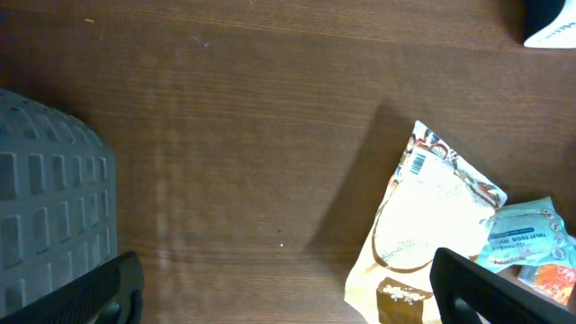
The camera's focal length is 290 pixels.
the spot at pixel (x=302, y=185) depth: 340 millimetres
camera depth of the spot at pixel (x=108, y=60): 320 millimetres
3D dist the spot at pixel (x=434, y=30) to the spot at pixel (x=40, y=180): 412 millimetres
